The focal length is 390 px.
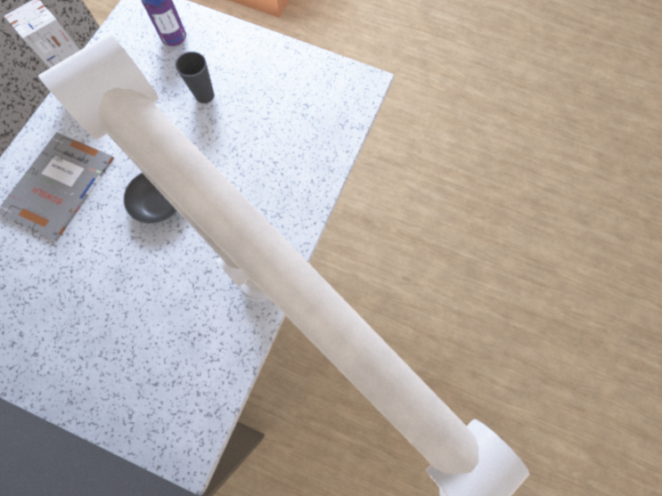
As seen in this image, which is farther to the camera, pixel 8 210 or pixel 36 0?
pixel 8 210

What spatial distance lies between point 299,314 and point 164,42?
3.086ft

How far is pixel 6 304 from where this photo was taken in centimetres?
77.4

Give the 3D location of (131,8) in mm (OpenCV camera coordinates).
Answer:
(-513, -614, 1005)

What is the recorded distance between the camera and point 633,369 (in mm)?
1413

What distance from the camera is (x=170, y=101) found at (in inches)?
36.26

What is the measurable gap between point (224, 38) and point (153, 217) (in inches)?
19.65

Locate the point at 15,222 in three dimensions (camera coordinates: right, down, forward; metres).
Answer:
(-0.662, -0.053, 0.816)

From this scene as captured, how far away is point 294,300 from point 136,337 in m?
0.594

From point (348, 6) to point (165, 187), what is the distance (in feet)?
6.518

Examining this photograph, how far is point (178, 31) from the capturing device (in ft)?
3.076

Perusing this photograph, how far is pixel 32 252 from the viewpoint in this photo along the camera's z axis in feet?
2.646

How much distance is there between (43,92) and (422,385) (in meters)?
1.444

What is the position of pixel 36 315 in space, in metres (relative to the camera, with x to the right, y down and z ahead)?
(-0.584, 0.135, 0.768)

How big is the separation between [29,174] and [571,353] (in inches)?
68.88

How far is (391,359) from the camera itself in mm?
307

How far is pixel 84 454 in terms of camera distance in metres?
0.645

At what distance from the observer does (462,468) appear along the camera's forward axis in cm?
30.1

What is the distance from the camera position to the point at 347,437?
4.378 ft
